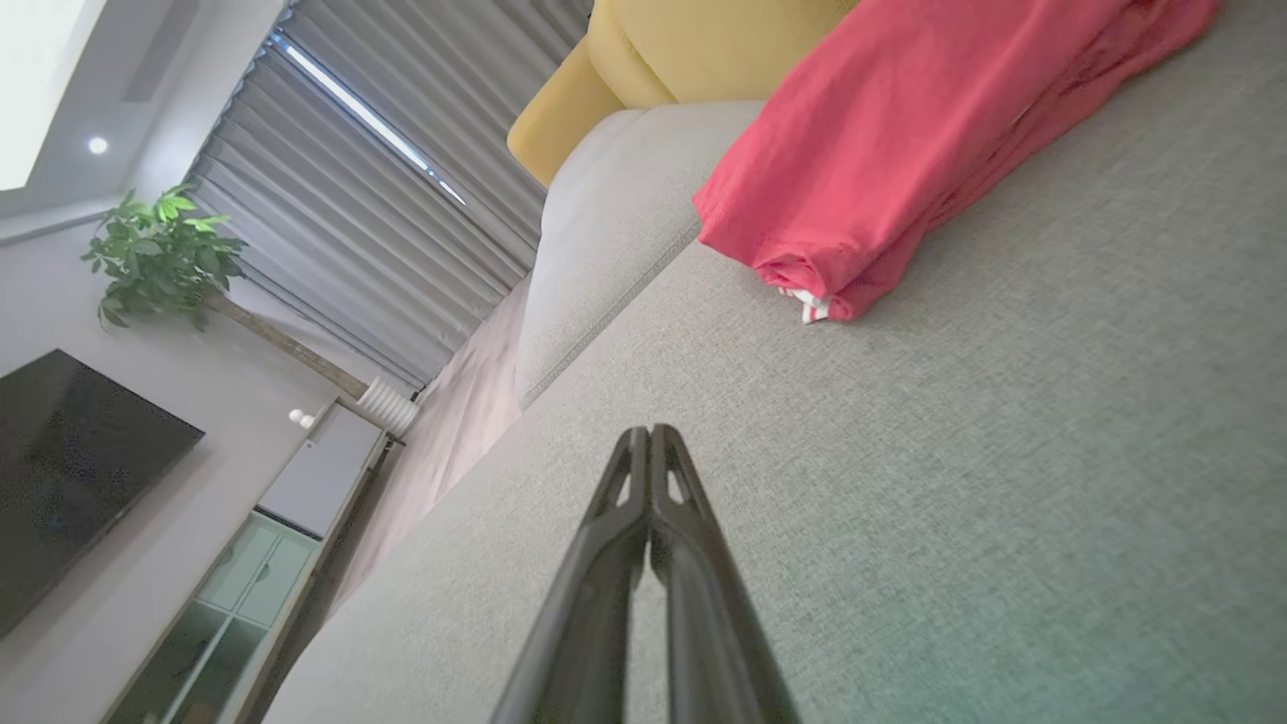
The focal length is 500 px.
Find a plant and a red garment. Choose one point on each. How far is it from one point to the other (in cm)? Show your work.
Plant: pixel (160, 250), depth ≈ 246.3 cm
Red garment: pixel (906, 150), depth ≈ 19.6 cm
Gap in the image plane ≈ 270.6 cm
Depth gap = 246.3 - 19.6 = 226.7 cm
Distance = √(gap in the image plane² + depth gap²) = √(270.6² + 226.7²) = 353.0 cm
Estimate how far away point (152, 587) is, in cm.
189.3
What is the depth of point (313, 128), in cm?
307.3
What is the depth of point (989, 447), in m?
0.142
